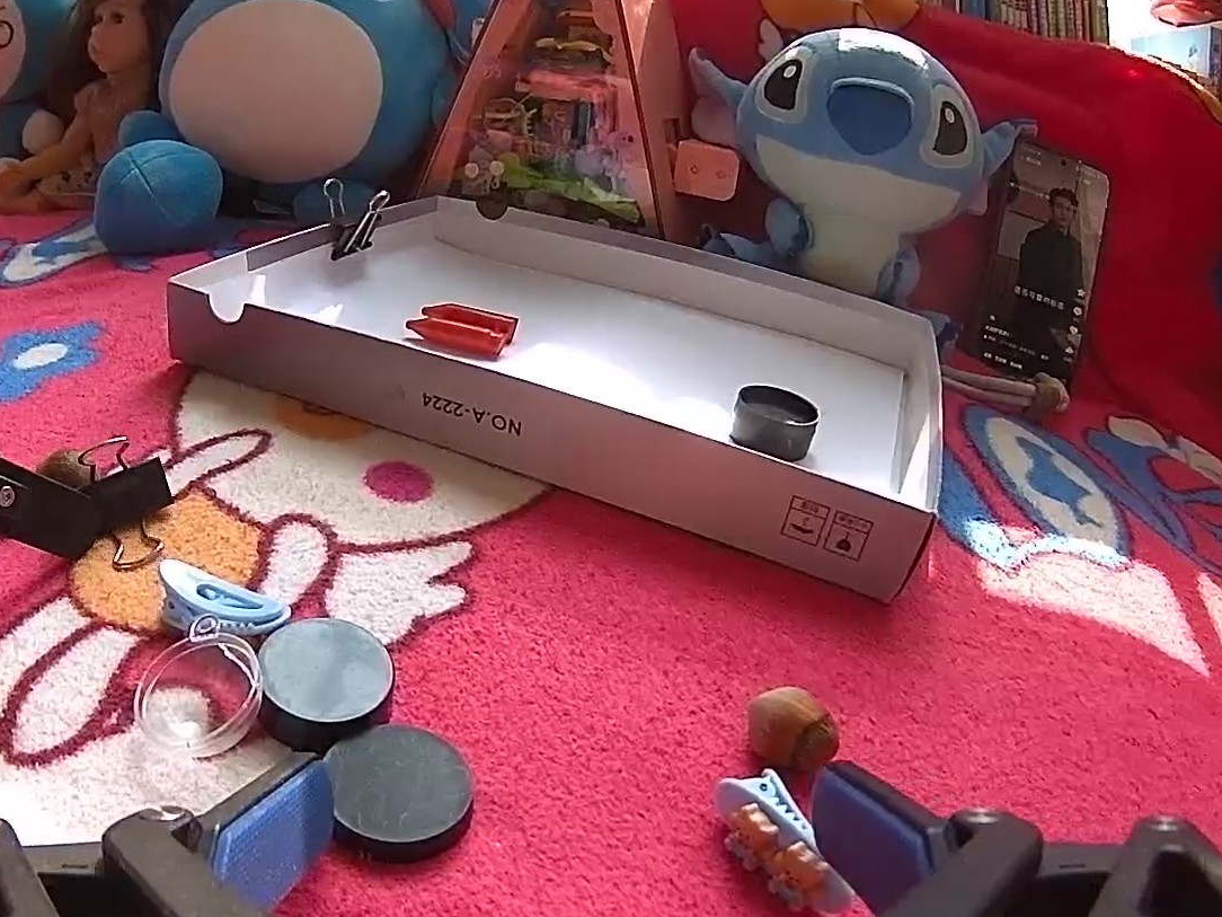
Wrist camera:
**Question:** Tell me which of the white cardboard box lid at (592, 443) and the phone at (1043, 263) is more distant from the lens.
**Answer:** phone

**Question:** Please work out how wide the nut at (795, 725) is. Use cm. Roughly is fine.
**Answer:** 2

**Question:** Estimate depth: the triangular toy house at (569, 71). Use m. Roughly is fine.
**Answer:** 0.45

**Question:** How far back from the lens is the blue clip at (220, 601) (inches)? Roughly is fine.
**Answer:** 8

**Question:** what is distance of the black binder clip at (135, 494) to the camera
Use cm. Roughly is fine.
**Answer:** 22

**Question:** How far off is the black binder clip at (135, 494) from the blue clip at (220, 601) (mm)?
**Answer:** 57

